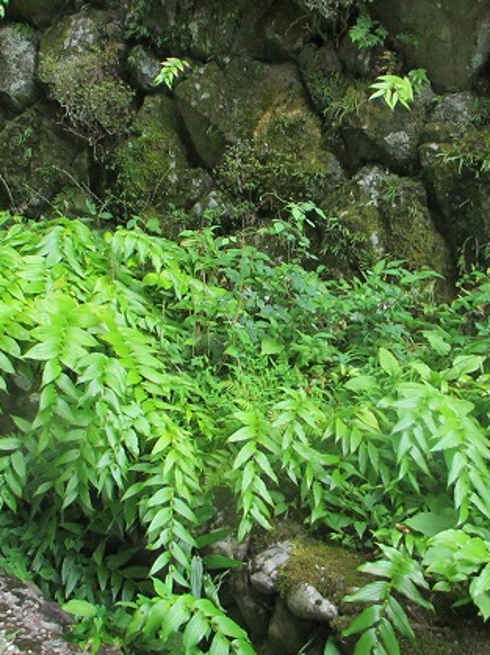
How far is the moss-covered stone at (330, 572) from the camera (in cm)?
248.6
